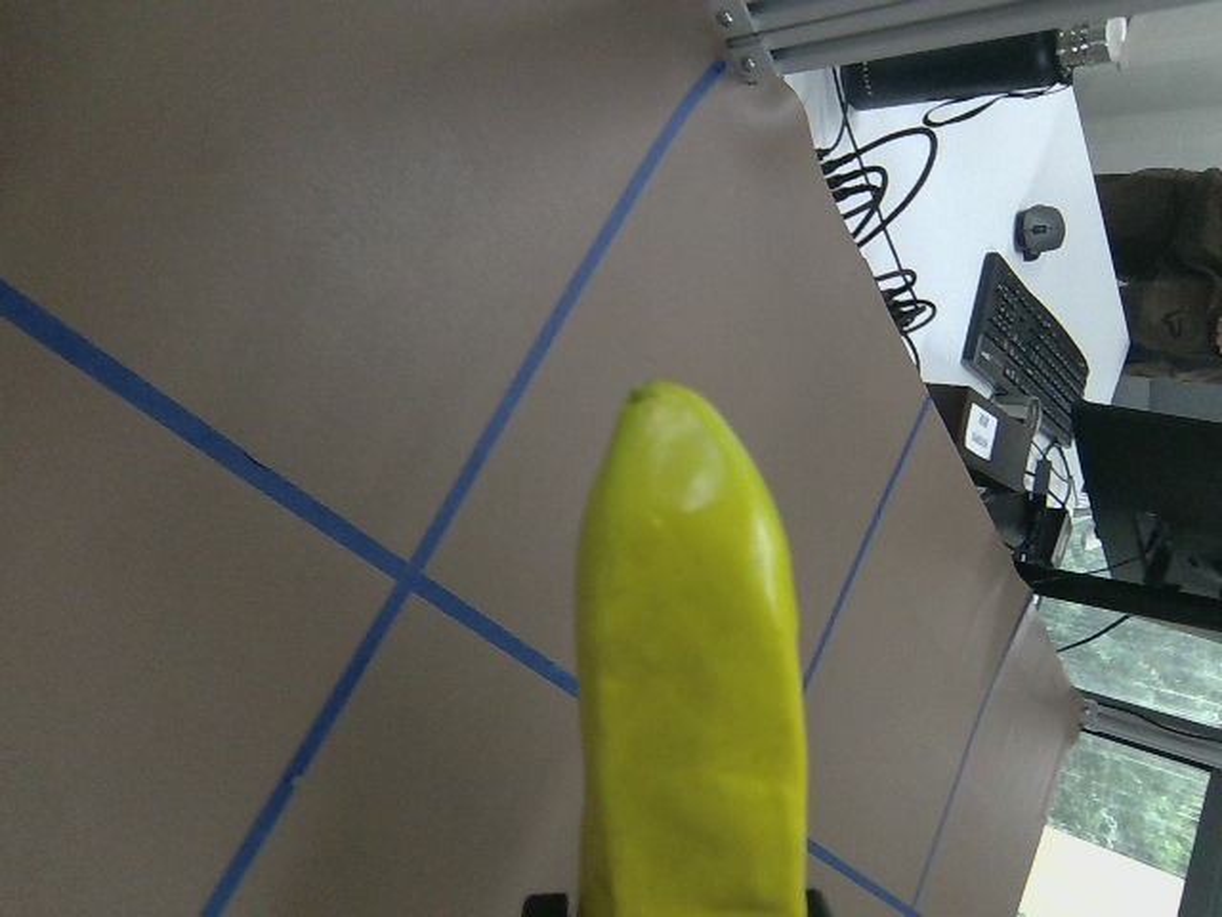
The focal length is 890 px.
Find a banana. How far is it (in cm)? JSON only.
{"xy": [694, 822], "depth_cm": 13.7}
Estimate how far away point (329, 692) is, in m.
0.407
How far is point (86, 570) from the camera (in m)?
0.326
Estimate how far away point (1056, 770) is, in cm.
128.4
